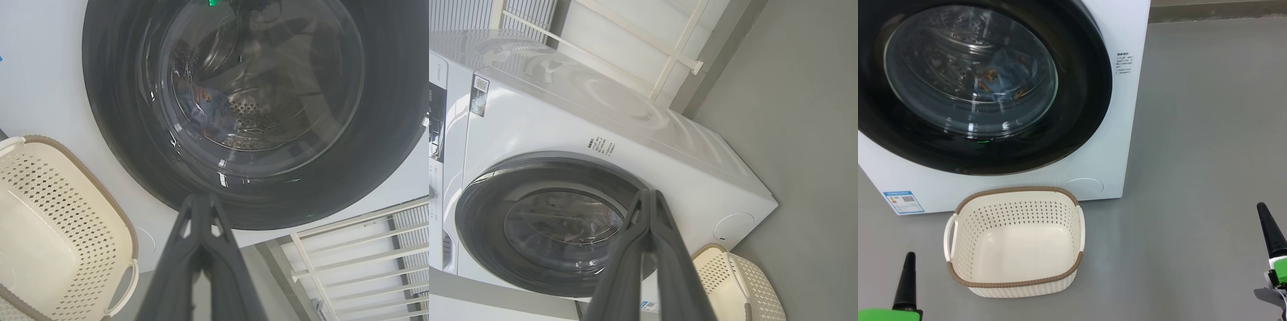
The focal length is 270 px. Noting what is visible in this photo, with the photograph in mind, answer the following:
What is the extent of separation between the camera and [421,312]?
6.425ft

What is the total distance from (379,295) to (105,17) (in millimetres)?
2412

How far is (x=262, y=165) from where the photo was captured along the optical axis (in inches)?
18.63

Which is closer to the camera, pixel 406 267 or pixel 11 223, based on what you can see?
pixel 11 223

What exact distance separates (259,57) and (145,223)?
0.39 meters

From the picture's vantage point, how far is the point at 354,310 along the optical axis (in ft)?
6.66

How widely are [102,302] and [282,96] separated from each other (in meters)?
0.44

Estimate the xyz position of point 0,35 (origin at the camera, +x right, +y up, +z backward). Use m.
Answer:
(-0.319, 0.189, -0.388)

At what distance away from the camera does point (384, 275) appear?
1.83 m

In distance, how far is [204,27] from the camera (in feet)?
1.26

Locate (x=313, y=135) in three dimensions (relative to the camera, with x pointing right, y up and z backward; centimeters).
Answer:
(15.9, 3.9, -43.1)

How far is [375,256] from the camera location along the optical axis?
175.3 cm

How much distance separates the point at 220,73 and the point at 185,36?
7.5cm

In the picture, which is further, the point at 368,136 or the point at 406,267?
the point at 406,267

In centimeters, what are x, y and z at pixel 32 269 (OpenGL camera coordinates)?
(-32.4, -19.4, -45.1)

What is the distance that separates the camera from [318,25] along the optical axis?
361 mm

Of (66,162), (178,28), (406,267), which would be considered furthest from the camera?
(406,267)

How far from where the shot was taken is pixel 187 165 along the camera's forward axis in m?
0.46

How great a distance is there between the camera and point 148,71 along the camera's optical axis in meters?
0.39

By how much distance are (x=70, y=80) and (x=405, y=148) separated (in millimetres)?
503

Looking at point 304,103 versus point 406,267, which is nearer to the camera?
point 304,103

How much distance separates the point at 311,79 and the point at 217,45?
0.482 ft

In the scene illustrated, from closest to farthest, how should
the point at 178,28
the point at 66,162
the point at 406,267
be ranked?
the point at 178,28 < the point at 66,162 < the point at 406,267
